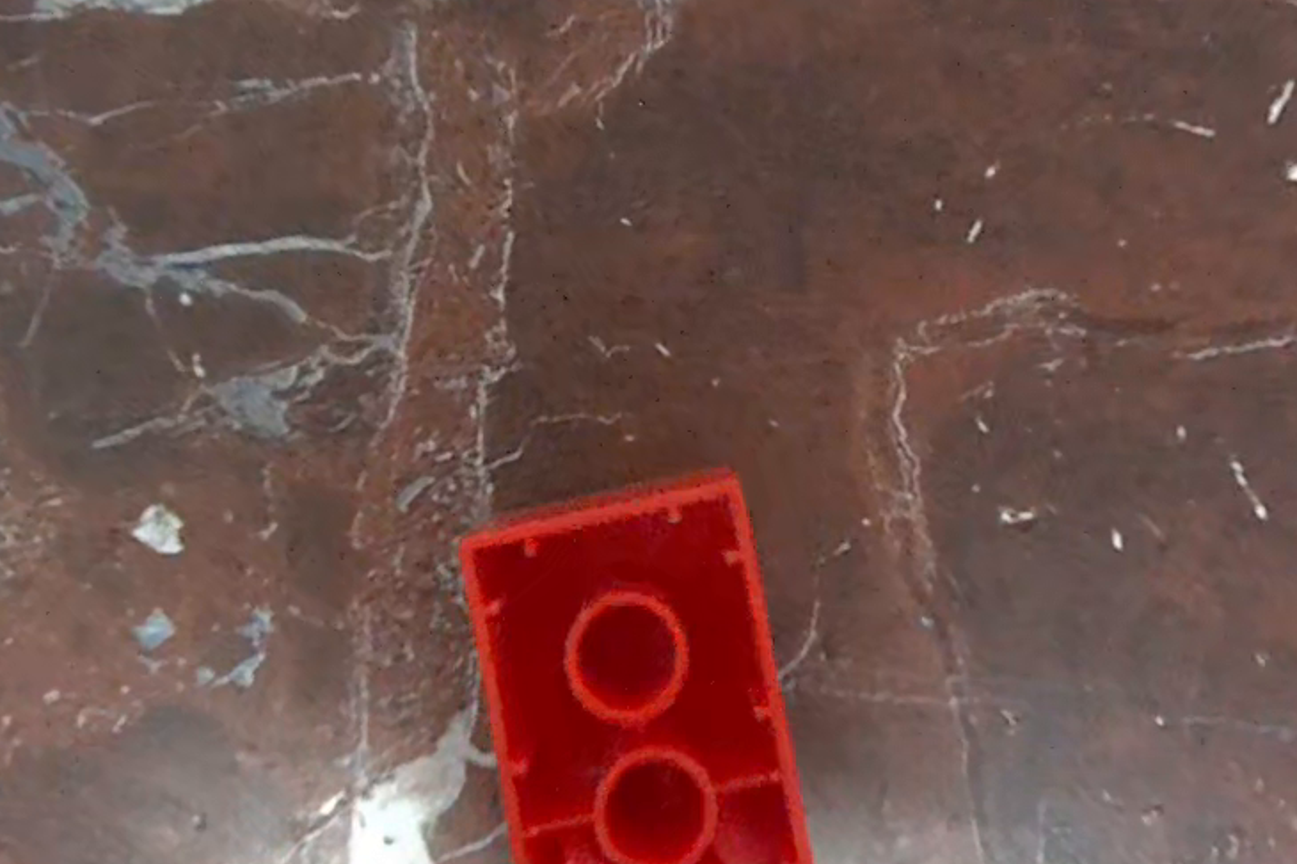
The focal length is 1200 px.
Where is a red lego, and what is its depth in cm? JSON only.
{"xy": [617, 596], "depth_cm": 13.0}
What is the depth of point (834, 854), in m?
0.15
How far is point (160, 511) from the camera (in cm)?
15.0
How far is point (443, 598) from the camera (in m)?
0.15
